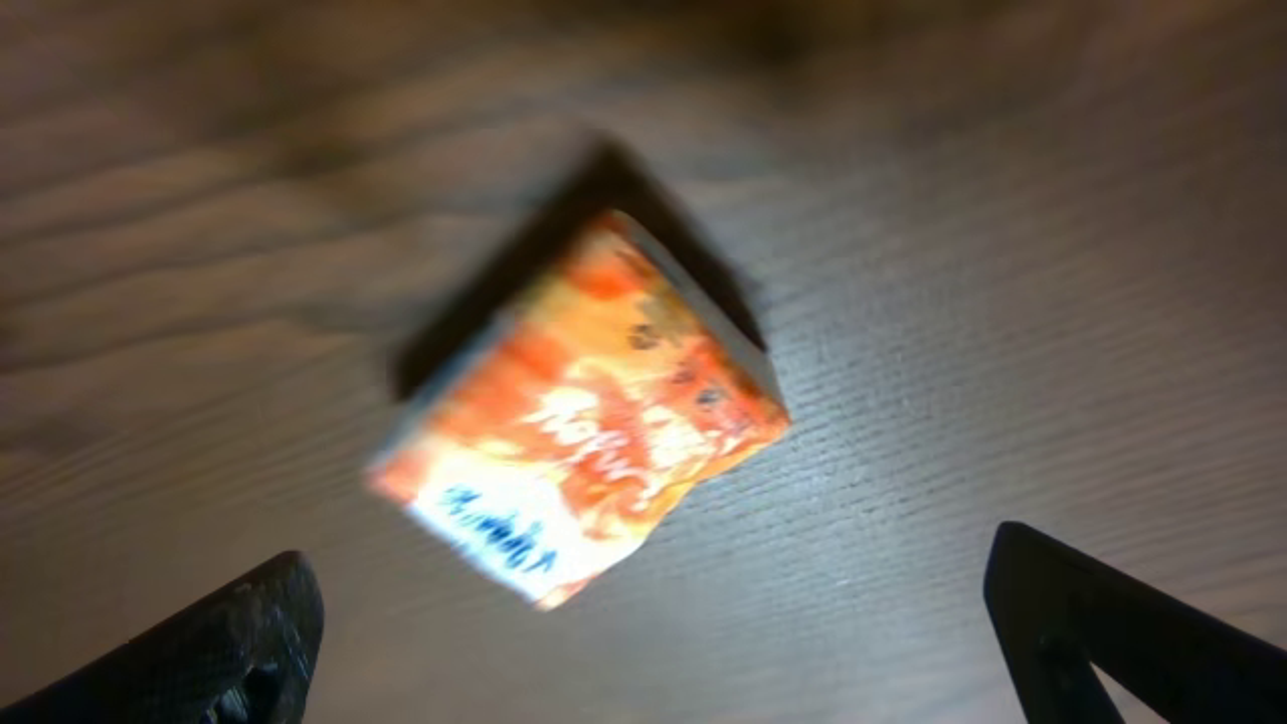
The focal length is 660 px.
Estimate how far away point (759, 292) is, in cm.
14.4
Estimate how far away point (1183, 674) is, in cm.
6.2
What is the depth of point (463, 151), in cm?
12.9
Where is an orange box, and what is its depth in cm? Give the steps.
Pixel: (584, 411)
Edges: (485, 335), (665, 514)
Size in the image = sqrt((665 - 485)^2 + (514 - 335)^2) = 254 px
Actual size ≈ 5.0 cm
Depth = focal length * actual size / size in the image = 660 * 5.0 / 254 = 13.0 cm
